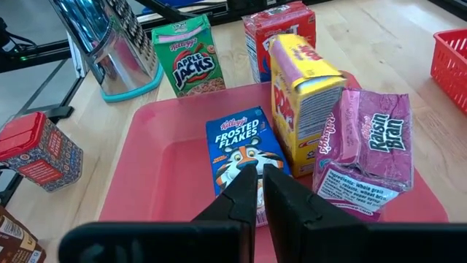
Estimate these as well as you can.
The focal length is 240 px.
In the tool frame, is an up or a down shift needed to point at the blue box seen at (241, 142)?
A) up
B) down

B

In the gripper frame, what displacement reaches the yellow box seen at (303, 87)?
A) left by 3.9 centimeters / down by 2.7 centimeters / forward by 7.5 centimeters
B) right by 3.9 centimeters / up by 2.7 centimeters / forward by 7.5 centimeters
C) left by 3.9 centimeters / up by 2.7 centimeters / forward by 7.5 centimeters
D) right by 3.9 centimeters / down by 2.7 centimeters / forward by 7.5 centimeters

B

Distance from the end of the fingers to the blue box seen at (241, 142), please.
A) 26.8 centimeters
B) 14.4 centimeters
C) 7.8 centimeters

B

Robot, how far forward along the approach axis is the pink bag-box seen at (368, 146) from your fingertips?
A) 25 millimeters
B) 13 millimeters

A

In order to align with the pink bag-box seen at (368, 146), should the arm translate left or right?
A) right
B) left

A

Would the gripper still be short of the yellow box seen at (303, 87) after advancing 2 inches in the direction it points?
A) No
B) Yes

B

